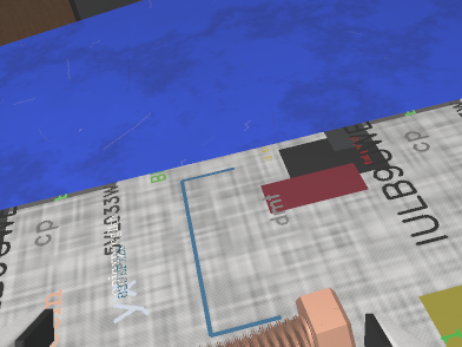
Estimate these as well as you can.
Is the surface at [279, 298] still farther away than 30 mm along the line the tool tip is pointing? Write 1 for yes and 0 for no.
1
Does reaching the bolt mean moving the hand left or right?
right
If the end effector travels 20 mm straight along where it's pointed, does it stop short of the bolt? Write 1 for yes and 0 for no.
0
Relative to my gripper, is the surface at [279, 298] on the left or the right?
right
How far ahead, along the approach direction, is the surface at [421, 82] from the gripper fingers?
151 mm
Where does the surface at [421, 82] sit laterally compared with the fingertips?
109 mm right
